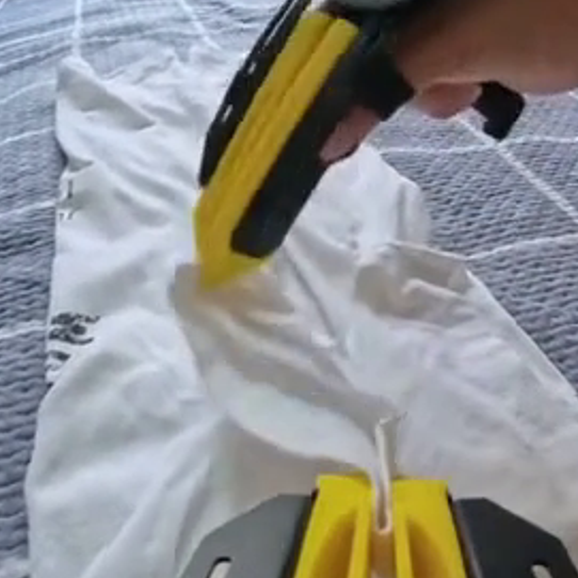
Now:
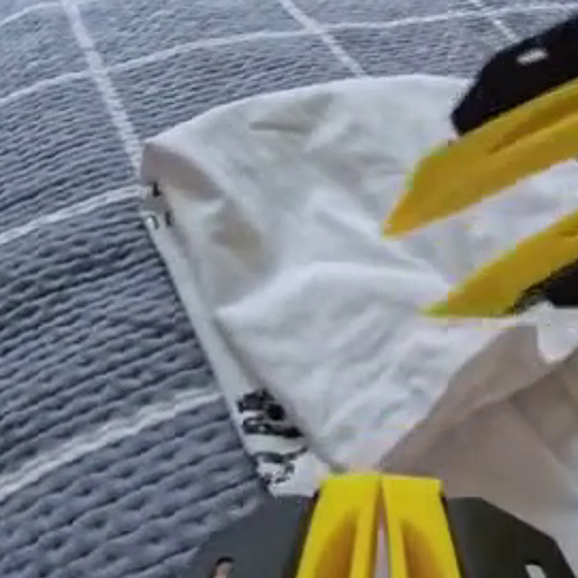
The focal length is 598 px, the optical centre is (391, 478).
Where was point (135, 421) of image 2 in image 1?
out of view
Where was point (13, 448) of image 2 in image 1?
out of view
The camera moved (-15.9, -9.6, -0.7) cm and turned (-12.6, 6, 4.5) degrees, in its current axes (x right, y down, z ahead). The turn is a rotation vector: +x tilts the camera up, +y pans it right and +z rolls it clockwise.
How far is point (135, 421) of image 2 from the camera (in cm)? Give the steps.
In image 1: out of view, so can't triangulate
Depth ≈ 25.5 cm
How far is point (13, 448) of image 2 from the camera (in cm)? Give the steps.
In image 1: out of view, so can't triangulate
Depth ≈ 24.0 cm
